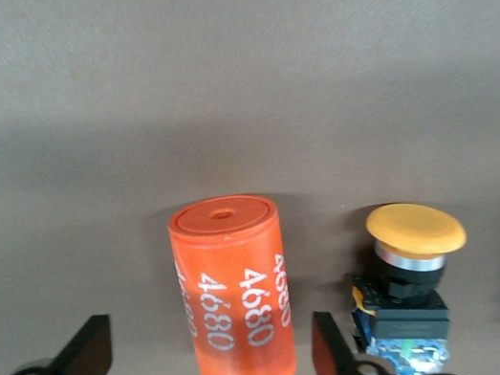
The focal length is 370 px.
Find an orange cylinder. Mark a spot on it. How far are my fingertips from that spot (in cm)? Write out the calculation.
Where the fingertips would meet: at (213, 324), depth ≈ 16.4 cm
Orange cylinder: at (233, 303), depth ≈ 14.4 cm
Forward = object depth - fingertip depth = 14.4 - 16.4 = -2.0 cm
Right of the fingertips ≈ 0.9 cm
Down from the fingertips ≈ -1.6 cm
Distance = √(forward² + right² + down²) = √((-2.0)² + 0.9² + (-1.6)²) = 2.7 cm
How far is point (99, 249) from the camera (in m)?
0.183
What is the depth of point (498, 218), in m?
0.175
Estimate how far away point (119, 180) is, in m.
0.173
